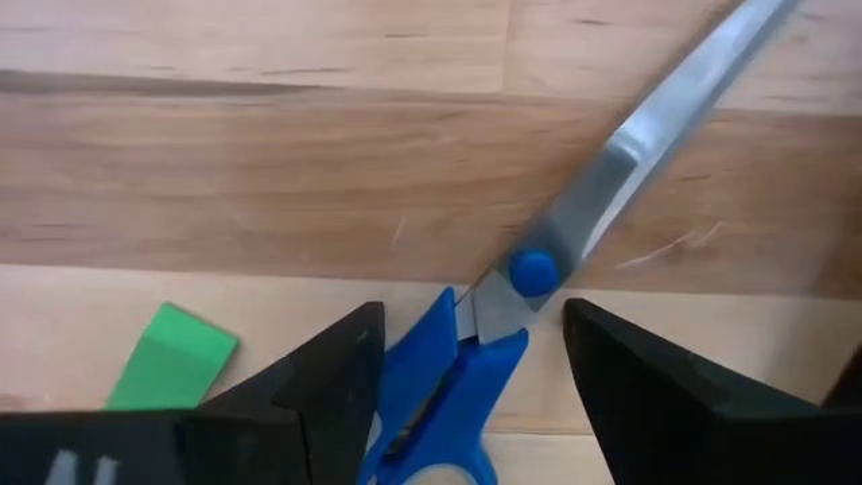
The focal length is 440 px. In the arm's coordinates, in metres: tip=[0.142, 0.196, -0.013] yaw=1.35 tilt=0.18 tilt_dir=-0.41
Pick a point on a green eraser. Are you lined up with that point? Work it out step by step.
Green eraser: at (183, 349)
Where the gripper would land: (481, 316)
Offset right in the image ≈ -0.079 m
Offset up in the image ≈ -0.013 m
Image right, in the arm's axes = (cos(yaw), sin(yaw)) = (cos(1.35), sin(1.35)) = (0.219, 0.976)
Image up, in the arm's axes = (-sin(yaw), cos(yaw)) = (-0.976, 0.219)
Move = offset right * image right + offset up * image up = -0.079 * (0.219, 0.976) + (-0.013) * (-0.976, 0.219) = (-0.005, -0.080) m
New position = tip + move = (0.142, 0.196) + (-0.005, -0.080) = (0.137, 0.116) m
Distance to move = sqrt((-0.005)^2 + (-0.080)^2) = 0.080 m
Lined up (within 0.02 m)? 0.080 >= 0.02, so no
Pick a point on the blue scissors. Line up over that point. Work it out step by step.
Blue scissors: at (450, 364)
Where the gripper would land: (481, 316)
Offset right in the image ≈ -0.008 m
Offset up in the image ≈ -0.012 m
Image right, in the arm's axes = (cos(yaw), sin(yaw)) = (cos(1.35), sin(1.35)) = (0.219, 0.976)
Image up, in the arm's axes = (-sin(yaw), cos(yaw)) = (-0.976, 0.219)
Move = offset right * image right + offset up * image up = -0.008 * (0.219, 0.976) + (-0.012) * (-0.976, 0.219) = (0.010, -0.010) m
New position = tip + move = (0.142, 0.196) + (0.010, -0.010) = (0.152, 0.186) m
Distance to move = sqrt(0.010^2 + (-0.010)^2) = 0.014 m
Lined up already (within 0.02 m)? 0.014 < 0.02, so yes
